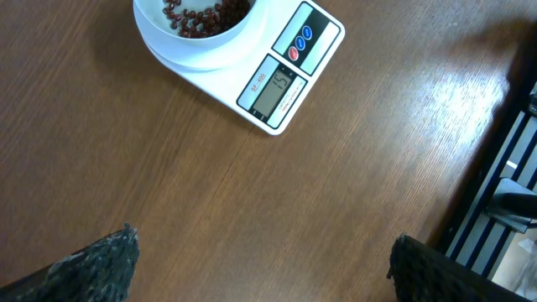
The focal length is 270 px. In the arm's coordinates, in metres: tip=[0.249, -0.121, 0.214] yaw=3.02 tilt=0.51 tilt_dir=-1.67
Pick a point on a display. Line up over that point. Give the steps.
Display: at (280, 80)
Where the gripper would land: (269, 191)
Offset right in the picture ≈ 0.010 m
Offset up in the picture ≈ 0.125 m
Picture right, in the arm's axes = (cos(yaw), sin(yaw)) = (cos(3.02), sin(3.02)) = (-0.993, 0.121)
Picture up, in the arm's axes = (-sin(yaw), cos(yaw)) = (-0.121, -0.993)
Move = offset right × picture right + offset up × picture up = 0.010 × (-0.993, 0.121) + 0.125 × (-0.121, -0.993) = (-0.025, -0.123) m
New position = tip + move = (0.249, -0.121) + (-0.025, -0.123) = (0.224, -0.244) m
Length of the move = √((-0.025)² + (-0.123)²) = 0.126 m
Lined up before moving (within 0.02 m)? 0.126 ≥ 0.02, so no
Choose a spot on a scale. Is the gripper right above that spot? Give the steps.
Scale: at (258, 72)
Where the gripper would land: (269, 191)
Offset right in the picture ≈ -0.015 m
Offset up in the picture ≈ 0.133 m
Picture right, in the arm's axes = (cos(yaw), sin(yaw)) = (cos(3.02), sin(3.02)) = (-0.993, 0.121)
Picture up, in the arm's axes = (-sin(yaw), cos(yaw)) = (-0.121, -0.993)
Move = offset right × picture right + offset up × picture up = -0.015 × (-0.993, 0.121) + 0.133 × (-0.121, -0.993) = (-0.001, -0.134) m
New position = tip + move = (0.249, -0.121) + (-0.001, -0.134) = (0.248, -0.255) m
Length of the move = √((-0.001)² + (-0.134)²) = 0.134 m
Lined up (within 0.02 m)? 0.134 ≥ 0.02, so no
